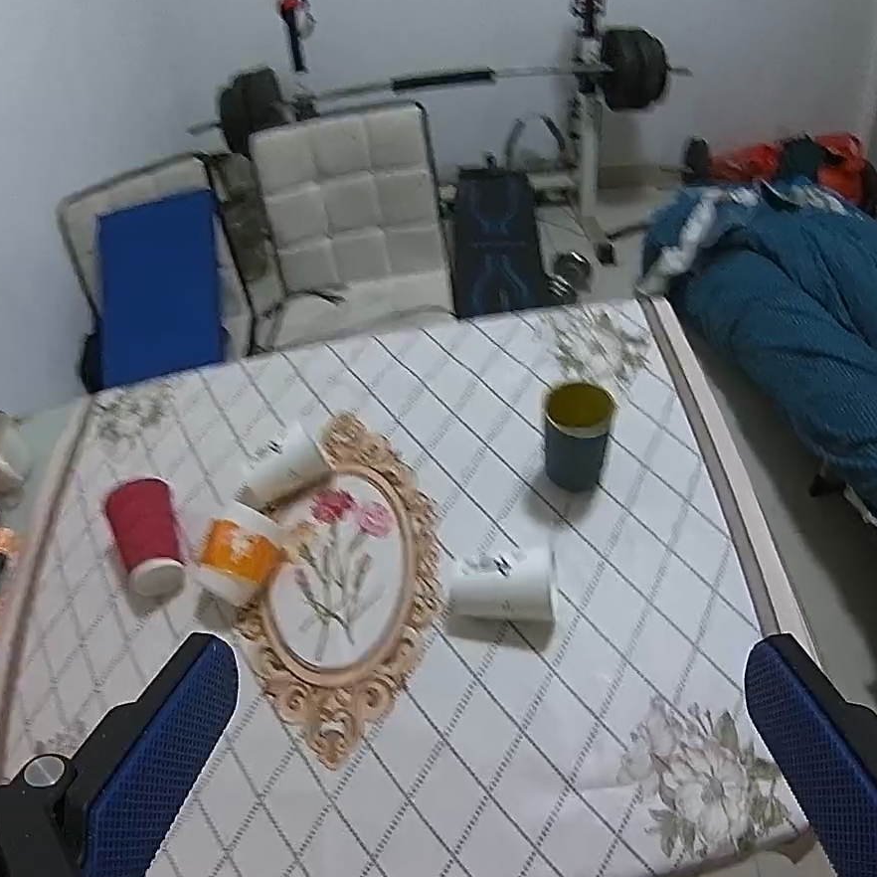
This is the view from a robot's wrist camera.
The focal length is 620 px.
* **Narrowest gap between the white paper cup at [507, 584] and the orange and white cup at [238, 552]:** 17.4cm
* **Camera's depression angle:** 49°
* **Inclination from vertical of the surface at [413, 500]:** 90°
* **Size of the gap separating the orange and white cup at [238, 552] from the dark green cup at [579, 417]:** 27.4cm
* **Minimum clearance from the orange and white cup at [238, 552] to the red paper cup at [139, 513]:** 3.6cm
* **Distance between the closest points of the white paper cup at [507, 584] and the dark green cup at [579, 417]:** 10.6cm
